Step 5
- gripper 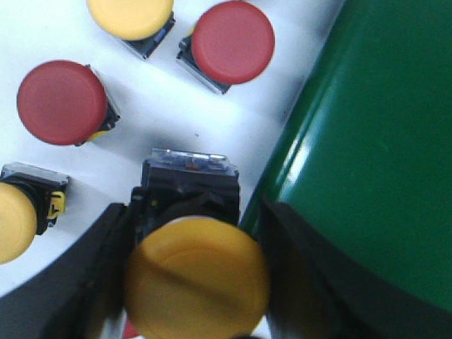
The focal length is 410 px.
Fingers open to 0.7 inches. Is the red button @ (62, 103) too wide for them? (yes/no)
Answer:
yes
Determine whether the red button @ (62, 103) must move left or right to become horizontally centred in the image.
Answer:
right
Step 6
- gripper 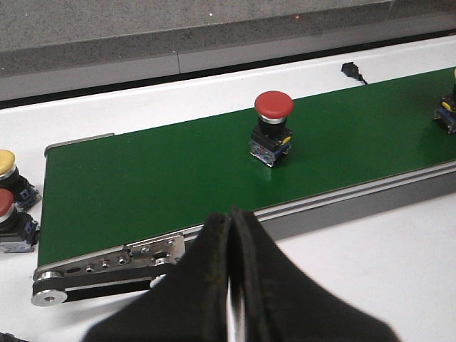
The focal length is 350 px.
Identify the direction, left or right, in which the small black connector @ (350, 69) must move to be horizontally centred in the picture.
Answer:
left
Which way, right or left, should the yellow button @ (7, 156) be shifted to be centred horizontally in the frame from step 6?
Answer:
right
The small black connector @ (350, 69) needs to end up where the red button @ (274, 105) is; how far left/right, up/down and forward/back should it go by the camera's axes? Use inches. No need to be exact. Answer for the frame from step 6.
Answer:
left 7, down 4, back 11
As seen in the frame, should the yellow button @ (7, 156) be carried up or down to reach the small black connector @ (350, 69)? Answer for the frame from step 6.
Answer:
up
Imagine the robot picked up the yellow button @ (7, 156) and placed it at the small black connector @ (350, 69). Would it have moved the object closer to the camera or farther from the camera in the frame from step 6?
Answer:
farther
